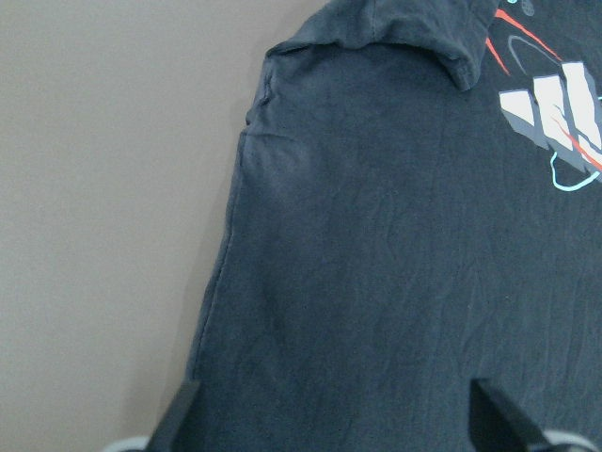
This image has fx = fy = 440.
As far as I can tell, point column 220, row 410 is 0.312 metres from the camera.
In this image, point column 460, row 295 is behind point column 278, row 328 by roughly 0.072 metres.
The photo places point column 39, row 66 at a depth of 0.341 metres.
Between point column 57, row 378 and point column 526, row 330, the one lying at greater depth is point column 526, row 330.
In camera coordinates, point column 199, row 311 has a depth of 0.328 metres.
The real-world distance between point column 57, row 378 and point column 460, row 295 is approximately 0.335 metres.
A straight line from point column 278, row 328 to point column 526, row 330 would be 0.262 metres long.
